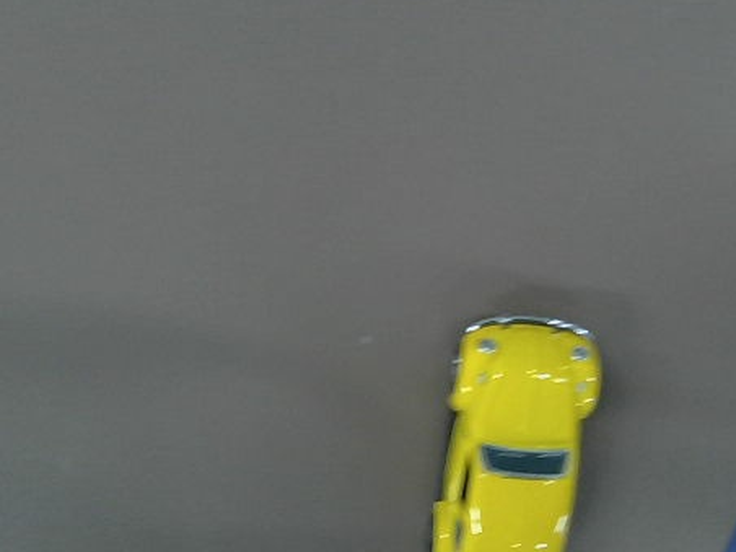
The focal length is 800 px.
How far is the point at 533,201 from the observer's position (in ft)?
0.815

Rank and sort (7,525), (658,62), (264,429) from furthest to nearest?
(7,525) > (264,429) > (658,62)

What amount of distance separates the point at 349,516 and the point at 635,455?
0.347ft

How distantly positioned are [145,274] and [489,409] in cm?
12.0

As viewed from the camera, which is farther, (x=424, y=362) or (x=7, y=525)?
(x=7, y=525)

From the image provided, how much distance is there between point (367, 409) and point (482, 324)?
51 mm

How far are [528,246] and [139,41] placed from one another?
0.133 meters

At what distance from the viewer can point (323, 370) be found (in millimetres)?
273

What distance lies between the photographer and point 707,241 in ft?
0.806

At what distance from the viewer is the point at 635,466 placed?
0.272m

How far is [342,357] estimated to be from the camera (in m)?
0.271

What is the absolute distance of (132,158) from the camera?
0.260m

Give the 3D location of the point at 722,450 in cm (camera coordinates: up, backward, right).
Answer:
(-6.2, -26.7, 12.5)

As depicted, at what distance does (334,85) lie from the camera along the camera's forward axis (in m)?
0.246

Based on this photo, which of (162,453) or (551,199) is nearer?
(551,199)

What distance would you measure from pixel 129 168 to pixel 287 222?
0.167 feet

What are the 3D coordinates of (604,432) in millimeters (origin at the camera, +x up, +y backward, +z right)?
(-55, -269, 82)

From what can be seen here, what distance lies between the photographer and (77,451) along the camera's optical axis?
29.4 cm

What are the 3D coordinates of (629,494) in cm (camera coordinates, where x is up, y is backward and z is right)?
(-7.9, -27.5, 9.4)

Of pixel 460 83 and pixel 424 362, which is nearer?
pixel 460 83

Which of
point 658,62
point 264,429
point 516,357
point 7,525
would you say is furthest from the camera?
point 7,525

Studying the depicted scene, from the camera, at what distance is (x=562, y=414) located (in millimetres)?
251

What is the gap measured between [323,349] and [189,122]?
8.3 centimetres
